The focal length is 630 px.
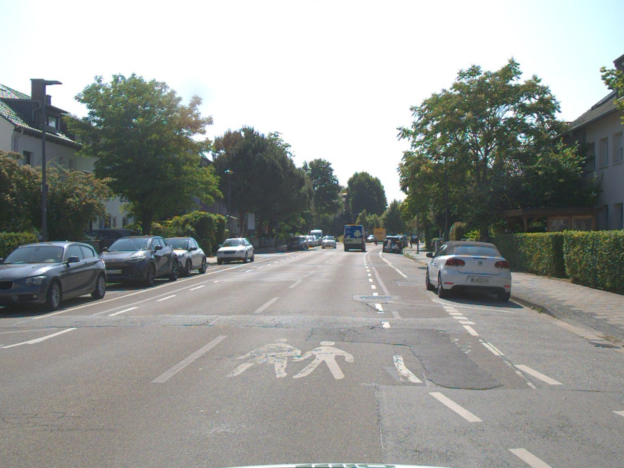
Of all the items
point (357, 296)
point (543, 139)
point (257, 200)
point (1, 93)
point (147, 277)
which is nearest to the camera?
point (357, 296)

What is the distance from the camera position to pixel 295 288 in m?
18.2

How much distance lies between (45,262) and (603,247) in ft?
45.5

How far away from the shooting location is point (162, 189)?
114ft

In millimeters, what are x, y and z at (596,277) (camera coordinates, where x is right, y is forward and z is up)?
(7863, 17419, -1161)

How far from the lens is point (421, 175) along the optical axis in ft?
111

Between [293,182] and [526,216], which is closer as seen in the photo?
[526,216]

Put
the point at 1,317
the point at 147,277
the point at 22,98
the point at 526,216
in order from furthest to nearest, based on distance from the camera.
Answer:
the point at 22,98, the point at 526,216, the point at 147,277, the point at 1,317

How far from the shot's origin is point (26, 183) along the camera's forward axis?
25777mm

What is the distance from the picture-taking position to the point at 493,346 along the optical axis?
8.58 metres

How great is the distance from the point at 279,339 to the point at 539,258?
55.8 feet

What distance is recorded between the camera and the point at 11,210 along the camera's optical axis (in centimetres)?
2359

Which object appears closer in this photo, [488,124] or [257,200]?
[488,124]

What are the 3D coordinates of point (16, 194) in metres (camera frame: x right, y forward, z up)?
(-11.34, 24.15, 1.45)

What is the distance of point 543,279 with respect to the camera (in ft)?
67.6

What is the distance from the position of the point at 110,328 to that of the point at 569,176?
24.7 metres

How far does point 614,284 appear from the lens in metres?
16.2

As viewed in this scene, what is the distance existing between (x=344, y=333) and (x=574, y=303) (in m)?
6.38

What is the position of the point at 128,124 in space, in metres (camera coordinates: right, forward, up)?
(-10.13, 34.70, 5.72)

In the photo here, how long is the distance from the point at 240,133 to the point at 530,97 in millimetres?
39788

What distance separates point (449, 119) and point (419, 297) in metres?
19.8

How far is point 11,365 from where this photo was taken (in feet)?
24.2

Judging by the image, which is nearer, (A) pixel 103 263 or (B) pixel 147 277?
(A) pixel 103 263
